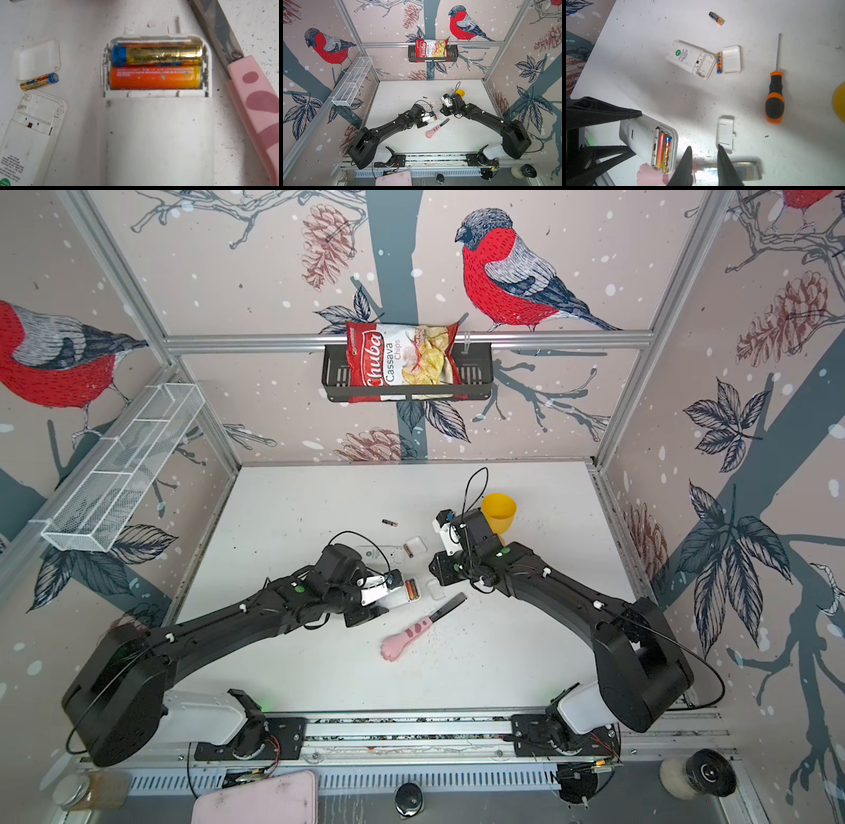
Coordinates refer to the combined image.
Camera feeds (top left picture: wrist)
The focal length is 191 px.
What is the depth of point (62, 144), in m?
0.199
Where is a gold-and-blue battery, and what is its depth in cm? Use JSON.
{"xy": [157, 54], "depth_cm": 9.0}
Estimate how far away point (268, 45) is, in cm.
17.0
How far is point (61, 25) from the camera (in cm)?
22.6
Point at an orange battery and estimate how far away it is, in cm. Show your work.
Position in the image: (154, 78)
Opposite edges: (109, 78), (201, 77)
Span in the image = √((201 − 109)² + (78 − 77)²) = 92 px
Actual span ≈ 4.3 cm
Distance = focal length × actual span ÷ span in the image = 191 × 4.3 ÷ 92 = 8.9 cm
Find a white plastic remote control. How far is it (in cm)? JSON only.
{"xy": [157, 148], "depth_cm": 8.2}
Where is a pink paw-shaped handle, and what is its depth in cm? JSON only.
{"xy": [274, 136], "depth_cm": 12.8}
